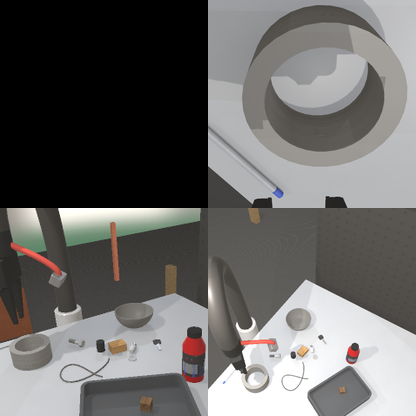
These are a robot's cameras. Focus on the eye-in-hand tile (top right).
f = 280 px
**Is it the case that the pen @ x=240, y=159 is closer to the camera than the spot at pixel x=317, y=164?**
No

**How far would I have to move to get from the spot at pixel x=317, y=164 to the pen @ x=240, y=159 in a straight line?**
About 84mm

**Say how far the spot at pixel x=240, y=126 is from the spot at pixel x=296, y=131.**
About 59mm

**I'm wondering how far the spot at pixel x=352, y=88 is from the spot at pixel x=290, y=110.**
About 53mm

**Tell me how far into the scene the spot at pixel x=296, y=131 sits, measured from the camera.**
About 213mm

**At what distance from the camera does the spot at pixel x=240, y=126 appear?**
About 245mm

